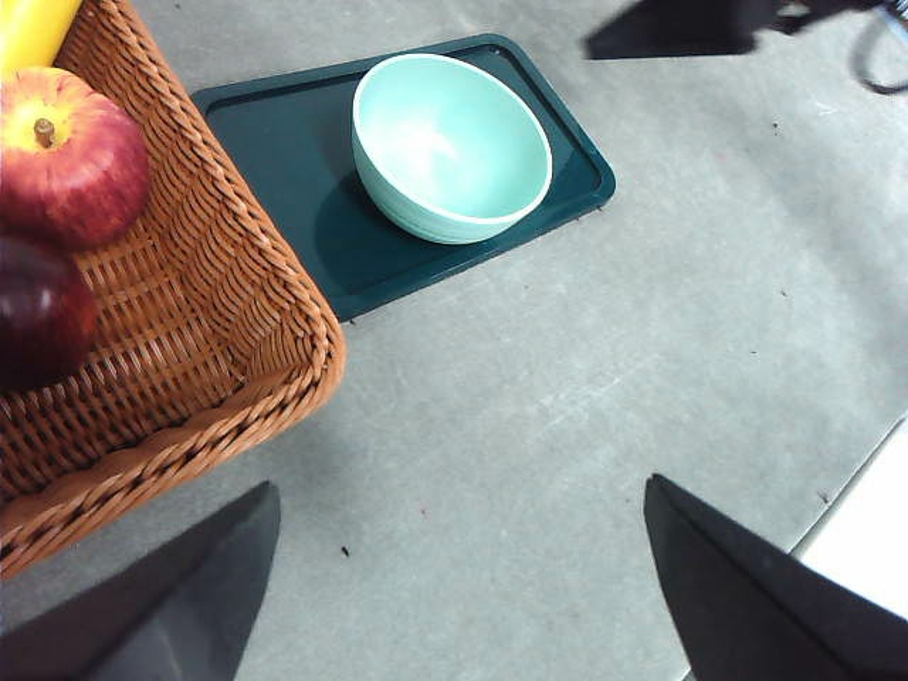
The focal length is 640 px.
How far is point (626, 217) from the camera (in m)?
0.481
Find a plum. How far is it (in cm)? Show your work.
Location: (40, 311)
Endpoints: (48, 250), (48, 383)
Span in the image = 383 - 250 = 133 px
True span ≈ 5.4 cm
Depth = focal length * true span / span in the image = 640 * 5.4 / 133 = 26.0 cm
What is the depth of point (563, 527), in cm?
35.4
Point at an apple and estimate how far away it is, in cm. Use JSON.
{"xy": [71, 156], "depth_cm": 26.0}
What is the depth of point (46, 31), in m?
0.284
